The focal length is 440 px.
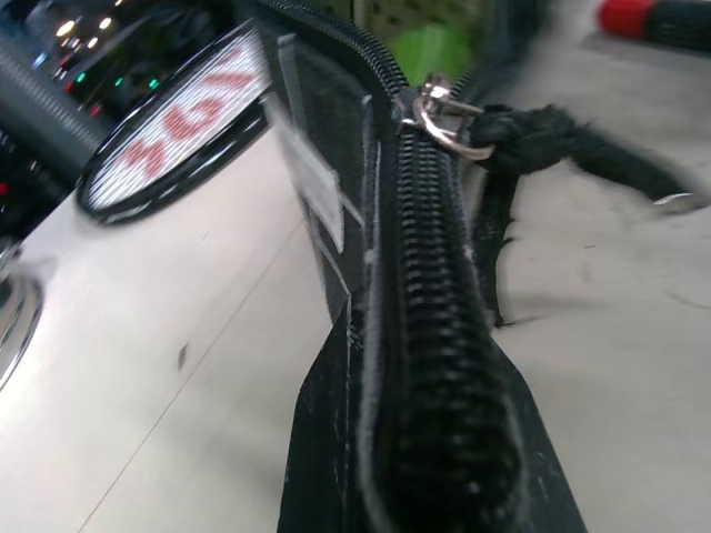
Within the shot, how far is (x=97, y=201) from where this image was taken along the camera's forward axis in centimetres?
40.1

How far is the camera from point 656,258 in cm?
14.4

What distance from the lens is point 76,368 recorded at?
0.278 metres

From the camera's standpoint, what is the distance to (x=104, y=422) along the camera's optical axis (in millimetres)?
230

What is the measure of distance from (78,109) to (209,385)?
0.602 meters

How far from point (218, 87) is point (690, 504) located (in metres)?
0.476

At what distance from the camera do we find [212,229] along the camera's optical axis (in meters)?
0.302

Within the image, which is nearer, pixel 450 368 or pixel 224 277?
pixel 450 368

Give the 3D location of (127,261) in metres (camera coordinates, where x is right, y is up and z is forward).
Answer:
(-0.175, 0.005, 0.336)

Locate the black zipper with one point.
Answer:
(434, 333)

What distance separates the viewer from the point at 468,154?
72 mm

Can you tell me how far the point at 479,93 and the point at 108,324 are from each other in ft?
0.946

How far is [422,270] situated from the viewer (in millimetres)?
61

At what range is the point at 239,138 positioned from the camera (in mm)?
347

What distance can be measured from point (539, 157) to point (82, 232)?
1.464ft

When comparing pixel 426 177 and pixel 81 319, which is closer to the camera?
pixel 426 177

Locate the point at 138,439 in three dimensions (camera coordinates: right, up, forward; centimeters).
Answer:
(-10.4, -8.3, 21.0)

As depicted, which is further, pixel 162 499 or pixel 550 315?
pixel 162 499
